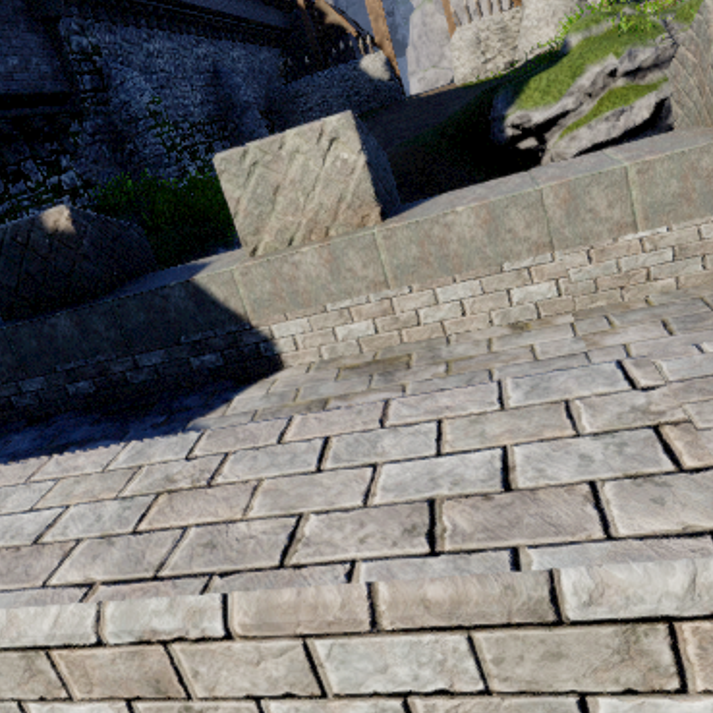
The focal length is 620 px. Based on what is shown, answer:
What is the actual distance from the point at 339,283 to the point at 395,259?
533 millimetres

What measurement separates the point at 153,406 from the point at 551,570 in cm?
505

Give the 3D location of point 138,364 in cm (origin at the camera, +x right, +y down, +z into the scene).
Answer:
(-221, 6, 607)

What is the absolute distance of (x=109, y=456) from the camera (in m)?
2.49

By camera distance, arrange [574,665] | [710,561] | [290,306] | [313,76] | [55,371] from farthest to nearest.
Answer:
[313,76] → [55,371] → [290,306] → [574,665] → [710,561]

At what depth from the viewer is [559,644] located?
1.38 metres

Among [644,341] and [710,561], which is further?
[644,341]

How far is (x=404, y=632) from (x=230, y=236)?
12.3 metres

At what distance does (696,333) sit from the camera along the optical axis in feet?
14.0

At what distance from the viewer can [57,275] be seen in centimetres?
610

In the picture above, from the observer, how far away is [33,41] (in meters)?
12.1

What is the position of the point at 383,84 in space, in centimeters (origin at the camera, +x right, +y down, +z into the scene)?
(152, -1625, 3550)

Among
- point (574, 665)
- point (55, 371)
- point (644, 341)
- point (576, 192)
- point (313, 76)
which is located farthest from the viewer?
point (313, 76)

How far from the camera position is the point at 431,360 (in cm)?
506

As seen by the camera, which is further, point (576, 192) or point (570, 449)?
point (576, 192)

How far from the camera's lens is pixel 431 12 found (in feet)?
249

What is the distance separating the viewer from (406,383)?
483cm

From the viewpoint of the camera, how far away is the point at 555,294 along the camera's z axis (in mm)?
5127

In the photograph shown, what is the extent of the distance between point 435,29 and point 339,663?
8703cm

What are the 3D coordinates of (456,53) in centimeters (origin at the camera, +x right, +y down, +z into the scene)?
(566, -1746, 3446)

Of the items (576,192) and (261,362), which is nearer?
(576,192)

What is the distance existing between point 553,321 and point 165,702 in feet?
13.7

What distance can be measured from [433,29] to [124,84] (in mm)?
68261
